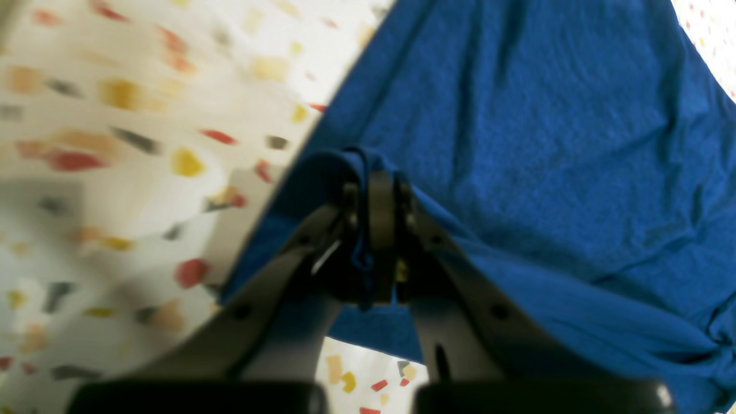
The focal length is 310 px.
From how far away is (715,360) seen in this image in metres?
0.269

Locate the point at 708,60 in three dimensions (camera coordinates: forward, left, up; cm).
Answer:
(27.4, -30.1, 13.5)

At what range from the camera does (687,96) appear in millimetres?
256

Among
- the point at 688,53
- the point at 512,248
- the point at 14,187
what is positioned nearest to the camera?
the point at 14,187

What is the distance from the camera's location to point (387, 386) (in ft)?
0.630

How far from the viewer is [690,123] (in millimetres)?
261

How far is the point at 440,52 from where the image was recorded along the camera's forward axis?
18.1 centimetres

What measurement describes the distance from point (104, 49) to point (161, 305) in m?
0.112

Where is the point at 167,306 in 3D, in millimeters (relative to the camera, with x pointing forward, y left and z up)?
(145, 97, -45)

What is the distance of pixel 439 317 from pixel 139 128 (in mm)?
145

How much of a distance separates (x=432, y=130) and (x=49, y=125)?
0.174 metres

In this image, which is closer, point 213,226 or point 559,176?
point 213,226

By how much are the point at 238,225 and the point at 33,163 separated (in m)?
0.080

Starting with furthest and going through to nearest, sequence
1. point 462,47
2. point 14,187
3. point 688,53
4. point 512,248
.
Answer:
point 688,53 > point 512,248 > point 462,47 > point 14,187

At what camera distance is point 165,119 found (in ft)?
0.453

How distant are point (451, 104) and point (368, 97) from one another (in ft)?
0.168

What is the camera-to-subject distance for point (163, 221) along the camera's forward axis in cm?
14.2

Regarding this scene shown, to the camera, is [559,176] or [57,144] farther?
[559,176]

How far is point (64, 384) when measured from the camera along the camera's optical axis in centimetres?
13.3

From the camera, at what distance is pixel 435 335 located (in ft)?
0.272

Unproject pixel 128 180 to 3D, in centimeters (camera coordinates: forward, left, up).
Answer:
(13.5, 10.7, 1.3)

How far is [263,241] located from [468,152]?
0.426ft
